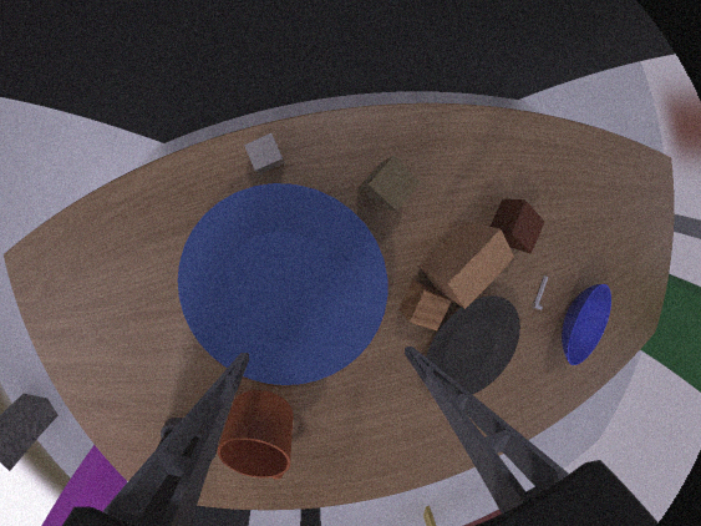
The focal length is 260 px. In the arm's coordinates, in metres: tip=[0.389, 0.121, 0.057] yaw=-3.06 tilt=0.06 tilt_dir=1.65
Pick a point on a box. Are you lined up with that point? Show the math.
Box: at (468, 262)
Spot straight below the gripper: (320, 297)
Error right in the picture: about 0.121 m
Error up in the picture: about 0.048 m
Picture right, in the arm's axes = (cos(yaw), sin(yaw)) = (cos(-3.06), sin(-3.06)) = (-0.997, -0.082)
Picture up, in the arm's axes = (-sin(yaw), cos(yaw)) = (0.082, -0.997)
Move = error right * picture right + error up * picture up = 0.121 * (-0.997, -0.082) + 0.048 * (0.082, -0.997) = (-0.117, -0.058) m
Goal = tip + move = (0.389, 0.121) + (-0.117, -0.058) = (0.272, 0.063) m
Length of the move = sqrt((-0.117)^2 + (-0.058)^2) = 0.131 m
Lined up (within 0.02 m)? 0.131 >= 0.02, so no
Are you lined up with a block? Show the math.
Block: at (425, 306)
Spot straight below the gripper: (320, 297)
Error right in the picture: about 0.097 m
Error up in the picture: about 0.000 m
Picture right, in the arm's axes = (cos(yaw), sin(yaw)) = (cos(-3.06), sin(-3.06)) = (-0.997, -0.082)
Picture up, in the arm's axes = (-sin(yaw), cos(yaw)) = (0.082, -0.997)
Move = error right * picture right + error up * picture up = 0.097 * (-0.997, -0.082) + 0.000 * (0.082, -0.997) = (-0.097, -0.008) m
Goal = tip + move = (0.389, 0.121) + (-0.097, -0.008) = (0.292, 0.113) m
Length of the move = sqrt((-0.097)^2 + (-0.008)^2) = 0.097 m
Lined up (within 0.02 m)? 0.097 >= 0.02, so no
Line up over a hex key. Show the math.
Hex key: at (539, 294)
Spot straight below the gripper: (320, 297)
Error right in the picture: about 0.298 m
Error up in the picture: about -0.009 m
Picture right, in the arm's axes = (cos(yaw), sin(yaw)) = (cos(-3.06), sin(-3.06)) = (-0.997, -0.082)
Picture up, in the arm's axes = (-sin(yaw), cos(yaw)) = (0.082, -0.997)
Move = error right * picture right + error up * picture up = 0.298 * (-0.997, -0.082) + (-0.009) * (0.082, -0.997) = (-0.298, -0.015) m
Goal = tip + move = (0.389, 0.121) + (-0.298, -0.015) = (0.091, 0.106) m
Length of the move = sqrt((-0.298)^2 + (-0.015)^2) = 0.298 m
Lined up before the move (within 0.02 m)? 0.298 >= 0.02, so no
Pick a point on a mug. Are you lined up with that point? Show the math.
Mug: at (262, 425)
Spot straight below the gripper: (320, 297)
Error right in the picture: about -0.063 m
Error up in the picture: about -0.121 m
Picture right, in the arm's axes = (cos(yaw), sin(yaw)) = (cos(-3.06), sin(-3.06)) = (-0.997, -0.082)
Picture up, in the arm's axes = (-sin(yaw), cos(yaw)) = (0.082, -0.997)
Move = error right * picture right + error up * picture up = -0.063 * (-0.997, -0.082) + (-0.121) * (0.082, -0.997) = (0.053, 0.126) m
Goal = tip + move = (0.389, 0.121) + (0.053, 0.126) = (0.442, 0.247) m
Length of the move = sqrt(0.053^2 + 0.126^2) = 0.137 m
Lined up (within 0.02 m)? 0.137 >= 0.02, so no
